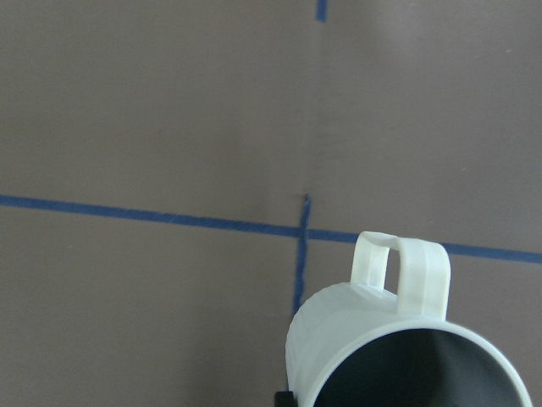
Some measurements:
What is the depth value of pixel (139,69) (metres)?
0.372
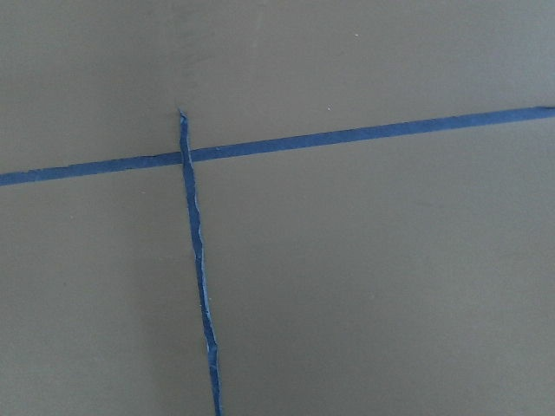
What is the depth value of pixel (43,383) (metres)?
0.348
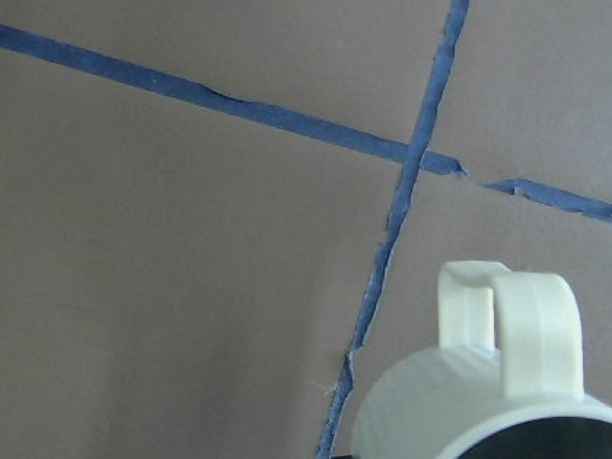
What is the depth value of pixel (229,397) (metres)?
0.346
